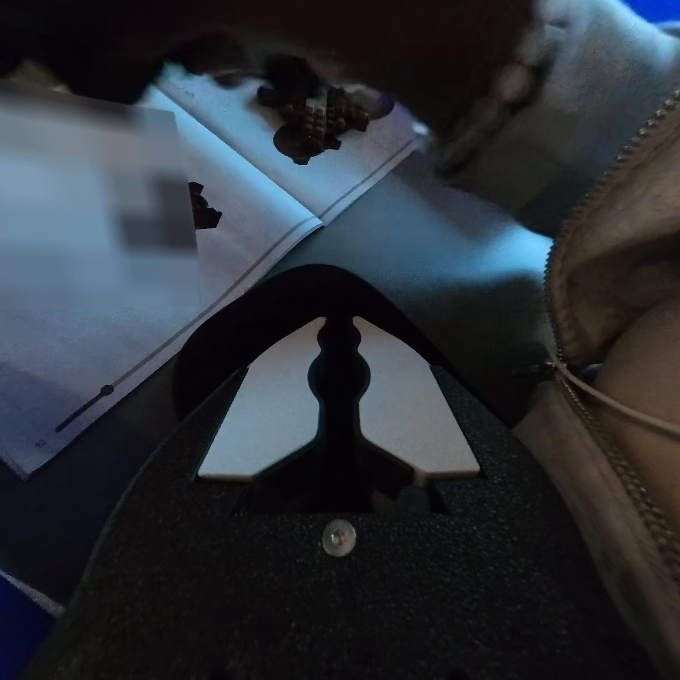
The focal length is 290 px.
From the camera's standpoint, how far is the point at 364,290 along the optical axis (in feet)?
0.55

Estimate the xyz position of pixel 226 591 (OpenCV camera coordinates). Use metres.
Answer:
(-0.017, 0.039, 0.044)

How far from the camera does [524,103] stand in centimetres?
11.7

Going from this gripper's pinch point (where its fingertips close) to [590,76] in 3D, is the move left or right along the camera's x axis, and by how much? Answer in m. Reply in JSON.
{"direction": "right", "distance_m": 0.100}

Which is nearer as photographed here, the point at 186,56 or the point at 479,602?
the point at 479,602

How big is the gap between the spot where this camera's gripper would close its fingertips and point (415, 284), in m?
0.08

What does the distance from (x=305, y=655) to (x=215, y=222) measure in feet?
0.63

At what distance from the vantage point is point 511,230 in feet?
0.78

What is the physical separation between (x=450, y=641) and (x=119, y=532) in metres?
0.06

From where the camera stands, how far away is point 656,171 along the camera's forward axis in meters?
0.09

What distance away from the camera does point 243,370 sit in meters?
0.10

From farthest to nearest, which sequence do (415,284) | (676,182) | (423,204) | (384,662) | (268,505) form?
(423,204)
(415,284)
(676,182)
(268,505)
(384,662)

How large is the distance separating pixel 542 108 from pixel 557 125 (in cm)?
1.1

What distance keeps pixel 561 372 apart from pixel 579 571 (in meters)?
0.10

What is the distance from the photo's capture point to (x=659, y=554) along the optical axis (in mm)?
79

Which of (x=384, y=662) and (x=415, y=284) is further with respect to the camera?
(x=415, y=284)

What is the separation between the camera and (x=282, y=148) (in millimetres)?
211

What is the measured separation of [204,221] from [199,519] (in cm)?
16.9

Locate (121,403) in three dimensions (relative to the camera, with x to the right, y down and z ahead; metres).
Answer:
(-0.101, 0.030, 0.132)

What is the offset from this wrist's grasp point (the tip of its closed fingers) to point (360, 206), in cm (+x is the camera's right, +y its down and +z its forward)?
(1.5, -9.0, 6.6)

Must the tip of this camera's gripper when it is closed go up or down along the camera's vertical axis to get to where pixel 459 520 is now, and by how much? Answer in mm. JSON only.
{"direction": "down", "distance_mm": 42}

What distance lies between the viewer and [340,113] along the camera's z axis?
0.745ft

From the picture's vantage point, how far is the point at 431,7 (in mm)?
93

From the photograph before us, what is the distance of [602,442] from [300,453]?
0.358 feet

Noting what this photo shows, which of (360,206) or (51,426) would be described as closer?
(51,426)

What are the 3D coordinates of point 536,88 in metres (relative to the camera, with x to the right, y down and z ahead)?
(0.078, -0.100, 0.114)

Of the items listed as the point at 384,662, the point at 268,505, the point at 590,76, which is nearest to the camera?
the point at 384,662
